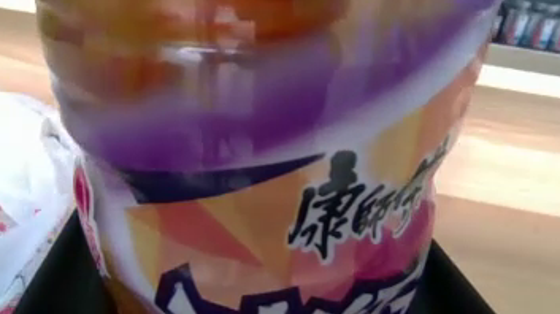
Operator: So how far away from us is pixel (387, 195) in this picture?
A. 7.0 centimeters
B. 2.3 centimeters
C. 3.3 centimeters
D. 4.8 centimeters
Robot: A
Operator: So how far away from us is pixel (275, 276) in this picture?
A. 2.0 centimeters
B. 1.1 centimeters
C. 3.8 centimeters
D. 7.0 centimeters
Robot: D
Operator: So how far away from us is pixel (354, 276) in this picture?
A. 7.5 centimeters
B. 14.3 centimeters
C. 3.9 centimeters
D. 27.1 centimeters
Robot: A
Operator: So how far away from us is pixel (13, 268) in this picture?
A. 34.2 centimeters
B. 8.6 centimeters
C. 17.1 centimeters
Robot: A
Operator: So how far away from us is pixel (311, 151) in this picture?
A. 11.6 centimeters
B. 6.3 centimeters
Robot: B
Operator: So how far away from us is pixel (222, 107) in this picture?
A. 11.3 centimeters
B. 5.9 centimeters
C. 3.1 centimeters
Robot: B
